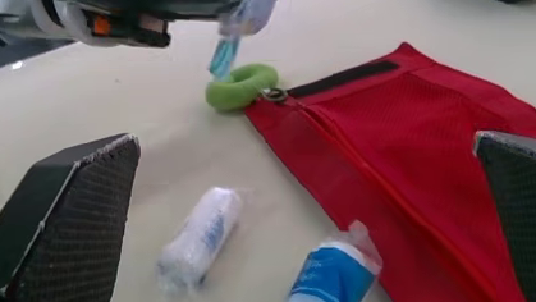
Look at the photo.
Right or left: which way would the white roll located at (187, 257) need to move to be horizontally centred in the frame?
A. right
B. left
A

In the image, does the white roll located at (187, 257) appear up or down from the zipper located at (325, 128)?
A. up
B. down
B

Moving the blue label located at (331, 277) toward the white roll located at (187, 257): is that a move to the left or to the right in this view?
A. right
B. left
B

Locate the zipper located at (325, 128) first; is the white roll located at (187, 257) on its left or right side in the image?
A. right
B. left
B

in the photo, does the blue label located at (331, 277) have to go down or up to get to the zipper located at (325, 128)?
A. down
B. up
B

With the camera as the reference point, is the zipper located at (325, 128) closer or farther than the blue label located at (331, 277)?
A. farther
B. closer
A

Is the white roll located at (187, 257) narrow enough for the fingers, given they open to 0.067 m?
A. Yes
B. No
A

